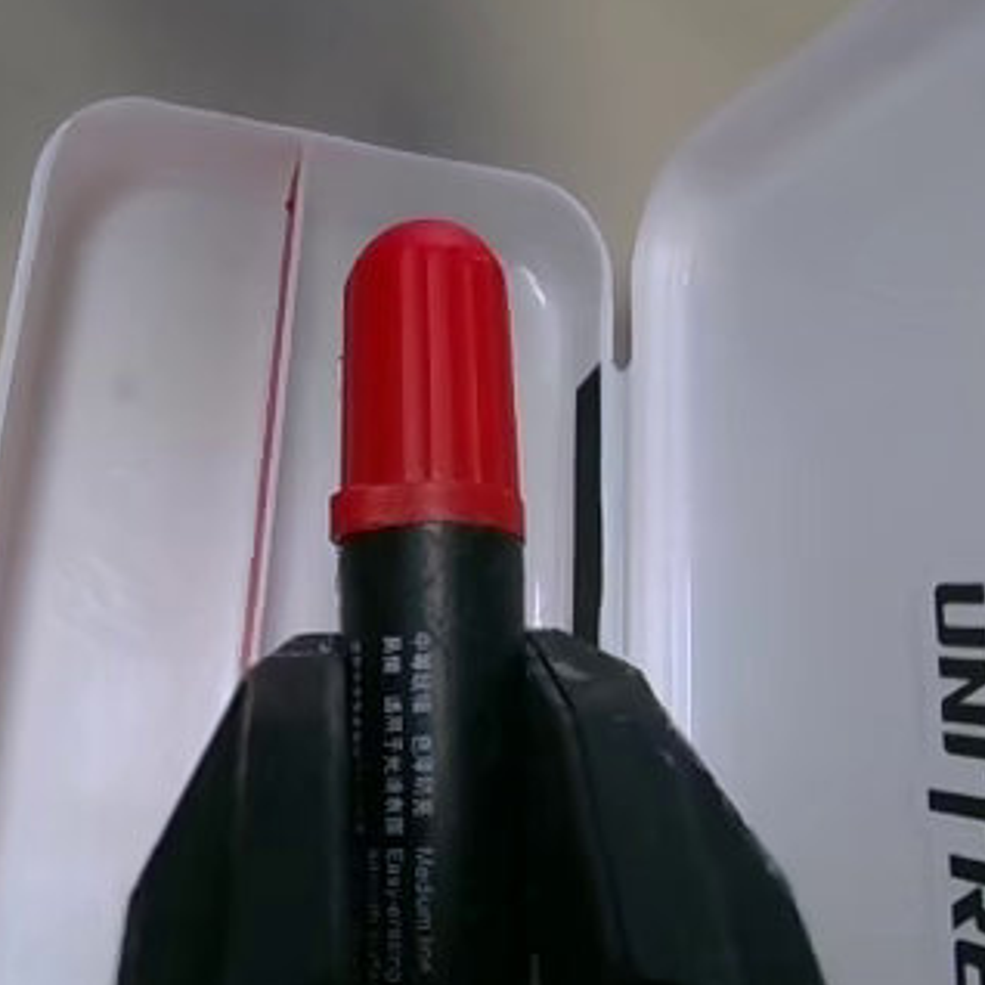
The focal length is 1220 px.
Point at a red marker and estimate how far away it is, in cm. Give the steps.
Position in the image: (429, 391)
Edge pixels: (352, 704), (516, 699)
Apparent size = sqrt((516 - 352)^2 + (704 - 699)^2) = 164 px
Real size ≈ 1.4 cm
Depth = focal length * real size / apparent size = 1220 * 1.4 / 164 = 10.4 cm
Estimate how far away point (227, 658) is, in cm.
16.5
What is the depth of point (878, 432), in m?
0.14
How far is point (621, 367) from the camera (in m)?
0.18
